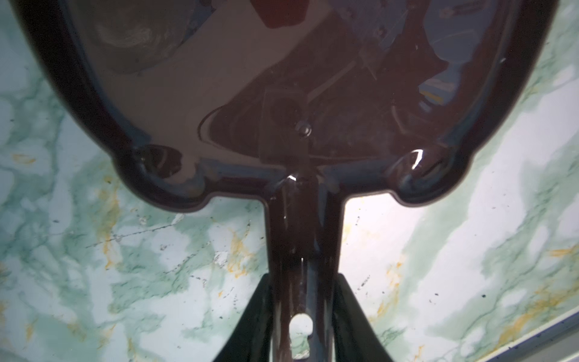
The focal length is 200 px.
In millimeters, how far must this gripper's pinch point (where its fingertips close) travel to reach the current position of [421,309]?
108

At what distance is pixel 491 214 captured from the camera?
12.1cm

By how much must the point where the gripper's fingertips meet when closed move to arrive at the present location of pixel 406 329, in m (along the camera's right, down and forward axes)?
(0.078, 0.062, 0.056)

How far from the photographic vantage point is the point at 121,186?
0.117 metres

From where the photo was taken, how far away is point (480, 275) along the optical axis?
135 mm

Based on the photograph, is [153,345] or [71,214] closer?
[71,214]

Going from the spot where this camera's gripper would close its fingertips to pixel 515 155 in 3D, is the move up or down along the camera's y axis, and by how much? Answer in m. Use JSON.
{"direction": "up", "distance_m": 0.056}

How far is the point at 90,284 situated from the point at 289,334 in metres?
0.164

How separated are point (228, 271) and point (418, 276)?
12.6 centimetres

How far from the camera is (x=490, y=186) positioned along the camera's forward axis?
11.6 centimetres

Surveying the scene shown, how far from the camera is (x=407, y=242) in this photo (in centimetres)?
12.7

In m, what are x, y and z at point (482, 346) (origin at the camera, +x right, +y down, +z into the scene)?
(0.138, 0.129, 0.156)

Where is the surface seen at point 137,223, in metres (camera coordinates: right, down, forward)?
(-0.101, 0.032, 0.124)

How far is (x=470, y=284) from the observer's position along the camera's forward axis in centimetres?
13.7

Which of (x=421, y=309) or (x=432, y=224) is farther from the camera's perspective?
(x=421, y=309)

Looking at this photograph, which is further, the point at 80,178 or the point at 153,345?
the point at 153,345

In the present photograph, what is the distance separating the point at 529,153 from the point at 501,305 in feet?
0.346

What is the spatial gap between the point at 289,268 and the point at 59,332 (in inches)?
8.12

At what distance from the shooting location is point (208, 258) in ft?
0.433

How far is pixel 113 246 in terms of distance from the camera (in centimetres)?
12.9

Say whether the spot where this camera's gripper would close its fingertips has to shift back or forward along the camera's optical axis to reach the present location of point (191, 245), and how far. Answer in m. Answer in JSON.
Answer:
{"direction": "forward", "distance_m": 0.035}

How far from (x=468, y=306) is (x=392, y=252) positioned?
74 millimetres

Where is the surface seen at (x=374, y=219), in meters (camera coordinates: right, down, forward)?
(0.044, 0.029, 0.123)

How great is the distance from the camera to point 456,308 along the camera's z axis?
0.472 ft

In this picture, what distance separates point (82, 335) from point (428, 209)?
0.260 meters
